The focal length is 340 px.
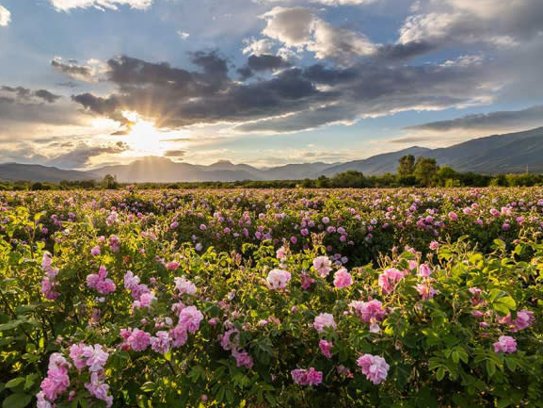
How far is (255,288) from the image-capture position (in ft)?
8.77

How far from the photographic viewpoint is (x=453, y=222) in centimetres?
943

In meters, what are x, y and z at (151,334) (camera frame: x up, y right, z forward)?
(-0.85, -0.79, 2.15)

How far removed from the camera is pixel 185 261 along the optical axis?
10.2 feet

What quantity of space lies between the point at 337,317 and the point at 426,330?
0.60 meters

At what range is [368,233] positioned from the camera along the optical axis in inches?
351

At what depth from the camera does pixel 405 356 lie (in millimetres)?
2277

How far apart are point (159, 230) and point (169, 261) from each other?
600 millimetres

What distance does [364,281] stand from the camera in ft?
9.40

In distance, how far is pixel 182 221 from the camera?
29.4 feet

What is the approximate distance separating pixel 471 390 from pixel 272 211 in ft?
25.2

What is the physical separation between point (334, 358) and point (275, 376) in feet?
1.42

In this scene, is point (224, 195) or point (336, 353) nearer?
point (336, 353)

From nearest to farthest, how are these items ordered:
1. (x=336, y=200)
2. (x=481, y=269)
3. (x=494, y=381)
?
(x=494, y=381) → (x=481, y=269) → (x=336, y=200)

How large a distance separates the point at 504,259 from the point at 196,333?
219 centimetres

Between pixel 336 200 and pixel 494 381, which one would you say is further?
pixel 336 200

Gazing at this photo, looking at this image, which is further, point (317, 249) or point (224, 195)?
point (224, 195)

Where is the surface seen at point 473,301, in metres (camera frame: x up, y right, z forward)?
(-0.63, 1.28, 2.37)

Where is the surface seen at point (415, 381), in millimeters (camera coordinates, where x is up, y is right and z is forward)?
(-1175, 937, 2367)

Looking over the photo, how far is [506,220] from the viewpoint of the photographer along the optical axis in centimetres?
912

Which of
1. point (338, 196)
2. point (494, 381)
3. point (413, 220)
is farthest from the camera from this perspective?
point (338, 196)

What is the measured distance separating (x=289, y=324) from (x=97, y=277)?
154cm

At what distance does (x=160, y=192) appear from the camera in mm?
15863
